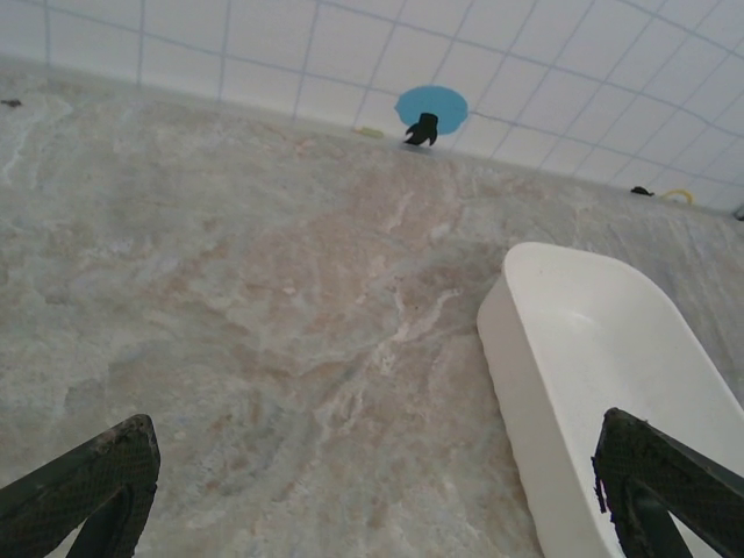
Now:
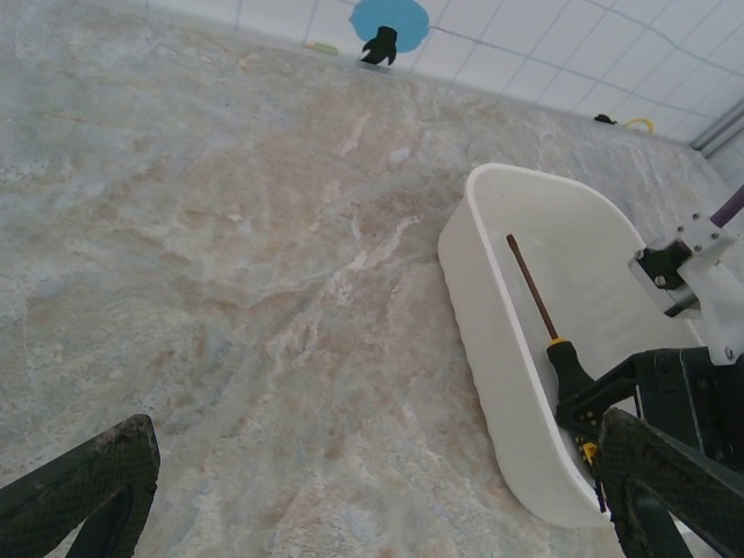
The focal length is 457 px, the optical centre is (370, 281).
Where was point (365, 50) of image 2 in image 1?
[408, 133]
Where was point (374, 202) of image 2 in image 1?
[417, 276]
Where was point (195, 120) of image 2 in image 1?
[257, 201]
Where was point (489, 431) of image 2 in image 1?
[530, 508]
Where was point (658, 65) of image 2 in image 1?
[693, 141]
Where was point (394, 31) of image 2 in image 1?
[435, 117]
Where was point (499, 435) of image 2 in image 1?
[539, 512]
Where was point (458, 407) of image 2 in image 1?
[498, 481]
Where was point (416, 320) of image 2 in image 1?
[456, 391]
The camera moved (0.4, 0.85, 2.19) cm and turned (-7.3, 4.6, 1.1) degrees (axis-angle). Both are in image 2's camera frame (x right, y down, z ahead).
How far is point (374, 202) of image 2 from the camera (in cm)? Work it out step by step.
Same point in image 1: (417, 276)
Lens distortion: small
Corrected for the turn = (417, 276) rotated by (7.3, -4.6, -1.1) degrees = (380, 217)
Disparity in y = 217 − 202 = 15 px
Pixels from centre = 217 − 281 = -64 px
Depth = (focal length × move down − pixels from centre × move ahead) / disparity = (457 × 0.85 − (-64) × 2.19) / 15 = (388.45 − (-140.16)) / 15 = 528.61 / 15 = 35.2 cm
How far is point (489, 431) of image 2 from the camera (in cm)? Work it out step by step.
Same point in image 1: (530, 508)
Lens distortion: small
Corrected for the turn = (530, 508) rotated by (7.3, -4.6, -1.1) degrees = (486, 433)
Disparity in x = 486 − 489 = -3 px, too small to triangulate
Depth by eye ≈ 27.5 cm
